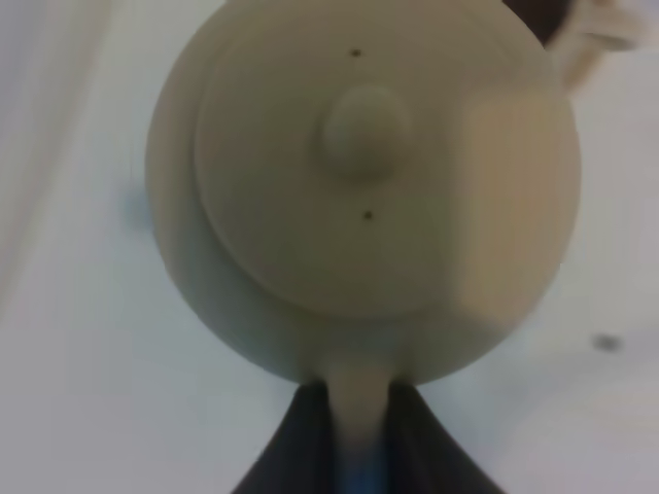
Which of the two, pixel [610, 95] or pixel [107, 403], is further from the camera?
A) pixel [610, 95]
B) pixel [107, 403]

B

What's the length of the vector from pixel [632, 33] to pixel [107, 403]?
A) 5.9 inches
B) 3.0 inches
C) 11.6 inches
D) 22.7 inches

C

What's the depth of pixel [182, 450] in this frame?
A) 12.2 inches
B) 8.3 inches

A

